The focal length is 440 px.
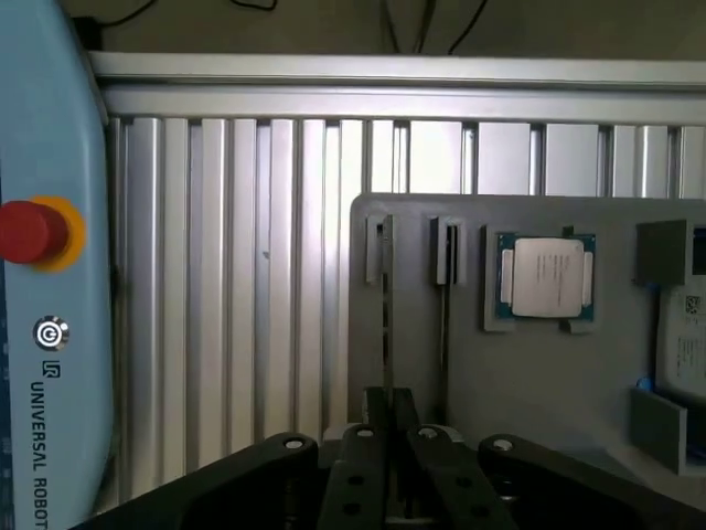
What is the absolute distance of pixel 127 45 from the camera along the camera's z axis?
1.077 meters

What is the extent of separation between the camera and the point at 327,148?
25.3 centimetres

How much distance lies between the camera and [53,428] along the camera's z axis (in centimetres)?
21.4

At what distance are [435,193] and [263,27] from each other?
40.92 inches

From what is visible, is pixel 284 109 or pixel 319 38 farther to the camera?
pixel 319 38

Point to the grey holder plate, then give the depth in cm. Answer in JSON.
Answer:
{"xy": [530, 387], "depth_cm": 24.5}

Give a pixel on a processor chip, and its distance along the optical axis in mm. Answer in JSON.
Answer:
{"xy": [546, 276], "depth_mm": 230}

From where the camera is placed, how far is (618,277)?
0.798ft

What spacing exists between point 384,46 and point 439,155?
0.949 m

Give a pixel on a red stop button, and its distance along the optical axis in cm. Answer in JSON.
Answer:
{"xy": [28, 232], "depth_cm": 19.2}

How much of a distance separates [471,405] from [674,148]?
193 mm

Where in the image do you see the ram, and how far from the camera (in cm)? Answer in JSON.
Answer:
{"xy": [385, 314], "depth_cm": 24.5}

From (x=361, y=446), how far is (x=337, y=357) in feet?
0.500

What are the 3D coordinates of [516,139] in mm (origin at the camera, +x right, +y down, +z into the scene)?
(95, -75, 250)

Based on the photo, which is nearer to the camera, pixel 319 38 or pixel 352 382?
pixel 352 382

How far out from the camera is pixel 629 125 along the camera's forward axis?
251 mm

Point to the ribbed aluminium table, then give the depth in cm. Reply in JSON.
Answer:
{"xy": [254, 309], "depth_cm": 25.4}

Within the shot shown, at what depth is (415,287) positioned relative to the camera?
244 millimetres

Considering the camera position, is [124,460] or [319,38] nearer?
[124,460]

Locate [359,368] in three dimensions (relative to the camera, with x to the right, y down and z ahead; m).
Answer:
(0.004, 0.056, 0.247)

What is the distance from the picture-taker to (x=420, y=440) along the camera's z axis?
0.347 ft

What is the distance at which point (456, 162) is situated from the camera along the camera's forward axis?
0.820 ft
